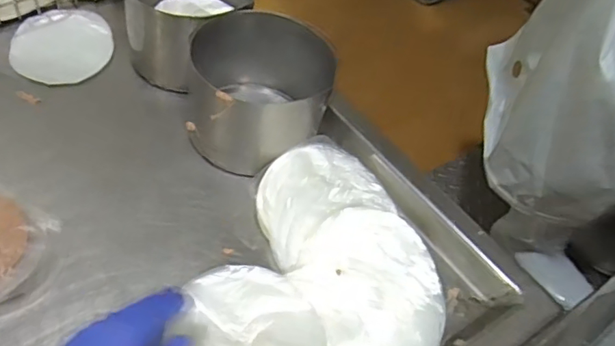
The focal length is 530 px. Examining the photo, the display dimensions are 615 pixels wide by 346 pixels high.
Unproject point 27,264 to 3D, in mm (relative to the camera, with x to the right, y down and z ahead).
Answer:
(-246, 80, 431)

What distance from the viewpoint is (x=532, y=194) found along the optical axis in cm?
93.6

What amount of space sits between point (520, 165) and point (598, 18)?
0.260m

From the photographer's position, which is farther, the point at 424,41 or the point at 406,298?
the point at 424,41

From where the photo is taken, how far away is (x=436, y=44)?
221.7 centimetres

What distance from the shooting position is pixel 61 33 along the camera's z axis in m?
0.640

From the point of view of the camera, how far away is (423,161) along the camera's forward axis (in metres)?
2.279

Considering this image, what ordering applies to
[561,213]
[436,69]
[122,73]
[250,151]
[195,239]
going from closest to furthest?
[195,239]
[250,151]
[122,73]
[561,213]
[436,69]

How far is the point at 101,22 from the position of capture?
666 mm

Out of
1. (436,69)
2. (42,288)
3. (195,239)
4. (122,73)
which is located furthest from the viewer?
(436,69)

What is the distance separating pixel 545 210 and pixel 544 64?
0.245 m

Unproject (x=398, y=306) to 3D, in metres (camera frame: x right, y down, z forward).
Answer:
(0.078, 0.118, 0.475)

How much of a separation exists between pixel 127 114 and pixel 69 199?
0.438ft

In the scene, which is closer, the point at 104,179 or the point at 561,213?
the point at 104,179

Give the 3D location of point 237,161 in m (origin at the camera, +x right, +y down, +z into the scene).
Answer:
(-0.076, -0.013, 0.559)

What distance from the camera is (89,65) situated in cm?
61.7

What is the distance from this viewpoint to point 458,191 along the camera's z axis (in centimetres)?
123.7

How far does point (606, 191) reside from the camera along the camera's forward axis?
87.2cm

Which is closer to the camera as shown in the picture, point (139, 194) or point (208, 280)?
point (208, 280)

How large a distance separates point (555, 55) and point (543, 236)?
1.303 ft

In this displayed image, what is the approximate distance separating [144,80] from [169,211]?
198 mm

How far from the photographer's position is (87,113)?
582 mm

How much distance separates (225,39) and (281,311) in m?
0.290
